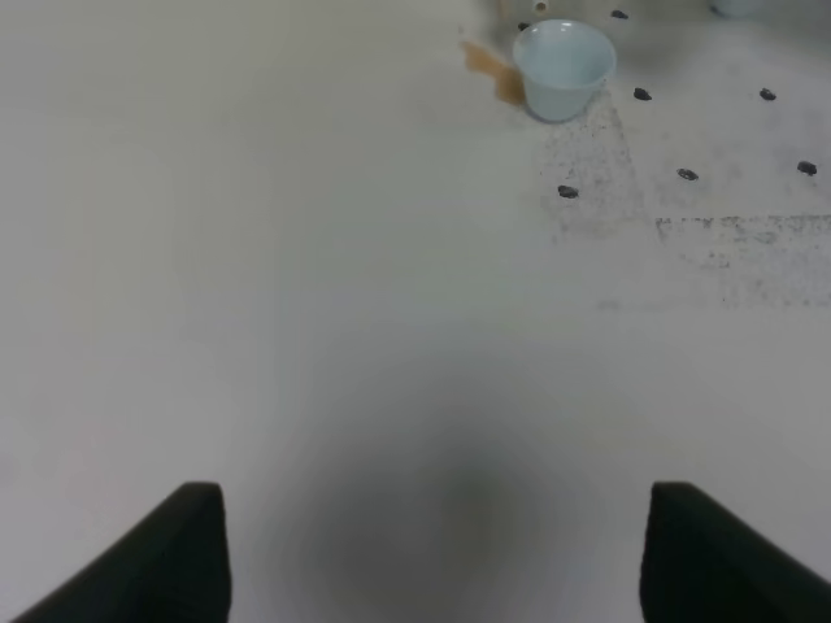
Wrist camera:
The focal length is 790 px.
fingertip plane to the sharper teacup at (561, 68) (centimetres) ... 39.2
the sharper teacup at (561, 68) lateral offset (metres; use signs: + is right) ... +0.082
